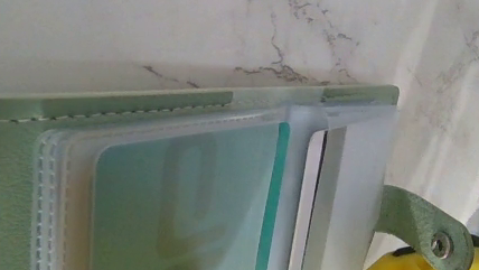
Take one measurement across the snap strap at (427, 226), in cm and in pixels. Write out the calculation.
Actual size ~ 1.8 cm
Edge pixels: (413, 248), (439, 209)
Apparent size = sqrt((439 - 413)**2 + (248 - 209)**2) = 47 px
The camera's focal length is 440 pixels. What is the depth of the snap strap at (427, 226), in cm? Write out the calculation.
Distance = focal length * actual size / apparent size = 440 * 1.8 / 47 = 16.9 cm
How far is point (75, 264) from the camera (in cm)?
7.0
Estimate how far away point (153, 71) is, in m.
0.087
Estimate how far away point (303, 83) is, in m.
0.129
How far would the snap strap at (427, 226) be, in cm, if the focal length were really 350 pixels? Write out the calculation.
Distance = focal length * actual size / apparent size = 350 * 1.8 / 47 = 13.4 cm
